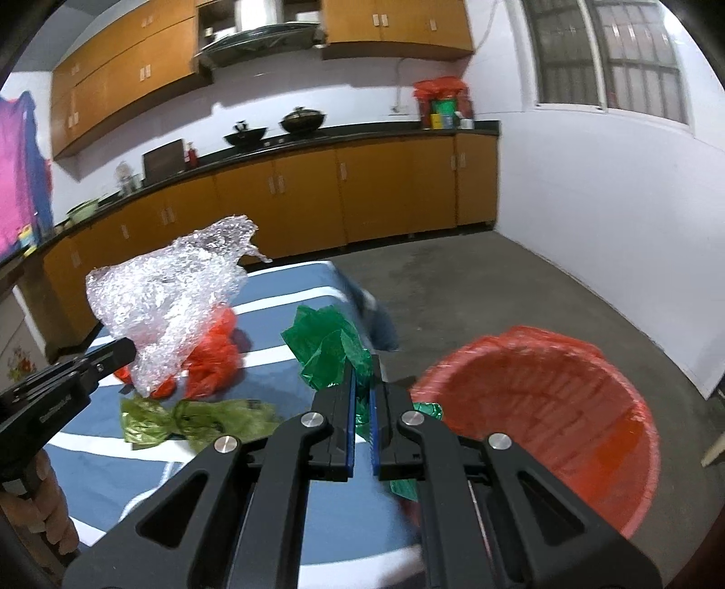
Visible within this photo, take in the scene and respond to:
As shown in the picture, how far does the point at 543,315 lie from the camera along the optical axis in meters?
1.059

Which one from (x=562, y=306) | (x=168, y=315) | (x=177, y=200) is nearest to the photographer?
(x=168, y=315)

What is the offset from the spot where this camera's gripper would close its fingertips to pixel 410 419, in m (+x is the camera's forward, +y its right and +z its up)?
(-0.054, 0.013, 0.001)

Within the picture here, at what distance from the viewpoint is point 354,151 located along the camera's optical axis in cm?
149.4

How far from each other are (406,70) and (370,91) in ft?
1.234

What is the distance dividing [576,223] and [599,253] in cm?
21.6

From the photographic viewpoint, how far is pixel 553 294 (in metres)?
1.182

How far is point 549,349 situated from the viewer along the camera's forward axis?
269mm

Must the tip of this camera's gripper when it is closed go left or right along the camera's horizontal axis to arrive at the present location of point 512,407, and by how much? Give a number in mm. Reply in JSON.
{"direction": "right", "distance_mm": 198}

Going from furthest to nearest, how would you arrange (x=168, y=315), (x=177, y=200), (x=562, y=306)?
(x=177, y=200) → (x=562, y=306) → (x=168, y=315)

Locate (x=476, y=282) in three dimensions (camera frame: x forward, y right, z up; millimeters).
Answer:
(1364, 585, 70)

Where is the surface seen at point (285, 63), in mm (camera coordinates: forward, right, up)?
(1507, -583, 1748)

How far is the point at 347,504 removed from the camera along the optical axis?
164 mm

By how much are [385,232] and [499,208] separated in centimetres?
89.6

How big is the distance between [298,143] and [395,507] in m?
1.665

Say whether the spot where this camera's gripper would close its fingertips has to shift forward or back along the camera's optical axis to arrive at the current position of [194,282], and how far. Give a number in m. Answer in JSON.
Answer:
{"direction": "forward", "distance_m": 0.056}

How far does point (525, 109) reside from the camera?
124.1cm

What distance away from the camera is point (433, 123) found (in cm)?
179.0

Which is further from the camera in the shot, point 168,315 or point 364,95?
point 364,95

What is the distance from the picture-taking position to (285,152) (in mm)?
1420

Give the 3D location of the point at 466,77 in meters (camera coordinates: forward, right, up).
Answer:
(1.621, 0.828, 1.746)

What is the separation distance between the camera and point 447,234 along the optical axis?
6.423ft

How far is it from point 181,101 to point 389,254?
80.93 inches

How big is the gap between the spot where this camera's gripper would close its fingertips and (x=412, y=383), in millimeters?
801

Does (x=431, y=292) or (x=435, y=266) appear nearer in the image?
(x=431, y=292)

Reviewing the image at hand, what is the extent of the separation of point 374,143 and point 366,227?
538mm

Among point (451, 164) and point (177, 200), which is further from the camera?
point (451, 164)
